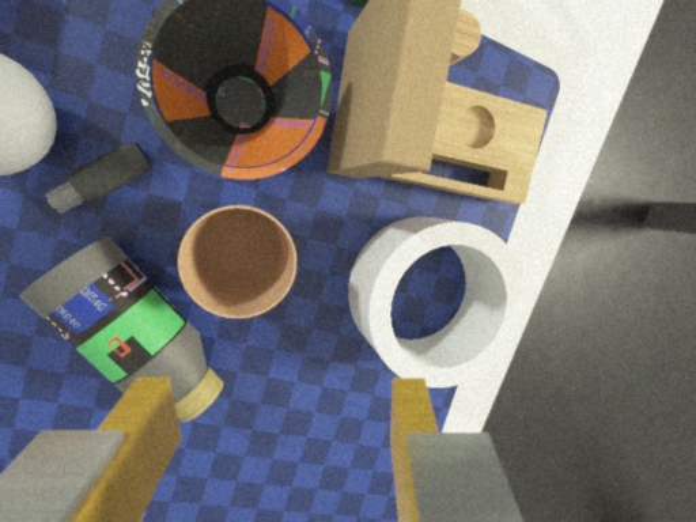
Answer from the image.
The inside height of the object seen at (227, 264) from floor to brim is 5.5 centimetres.
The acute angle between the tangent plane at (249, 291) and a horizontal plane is 87°.
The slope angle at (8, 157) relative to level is 65°.
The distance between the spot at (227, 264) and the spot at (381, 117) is 13.7 centimetres.
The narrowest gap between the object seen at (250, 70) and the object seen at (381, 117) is 1.2 centimetres.
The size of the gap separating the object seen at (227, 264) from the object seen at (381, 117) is 4.3 centimetres.
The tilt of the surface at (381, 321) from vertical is 90°.
